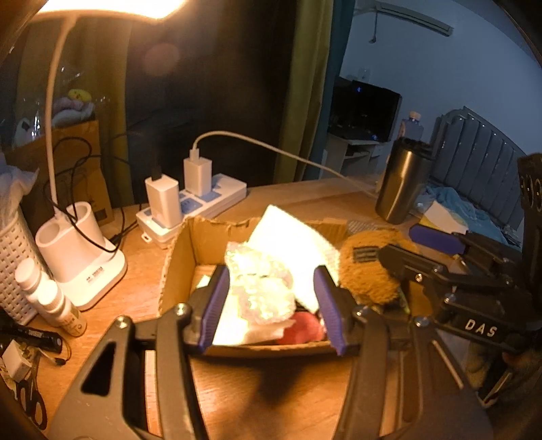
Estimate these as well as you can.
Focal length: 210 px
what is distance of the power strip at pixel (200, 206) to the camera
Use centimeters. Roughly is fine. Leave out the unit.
29
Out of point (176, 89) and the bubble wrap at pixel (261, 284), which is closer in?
bubble wrap at pixel (261, 284)
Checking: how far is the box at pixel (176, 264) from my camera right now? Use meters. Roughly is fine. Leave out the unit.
0.17
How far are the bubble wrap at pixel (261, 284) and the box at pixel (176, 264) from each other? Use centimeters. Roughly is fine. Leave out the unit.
8
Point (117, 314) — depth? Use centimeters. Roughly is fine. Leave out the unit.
16
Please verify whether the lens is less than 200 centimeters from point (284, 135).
yes
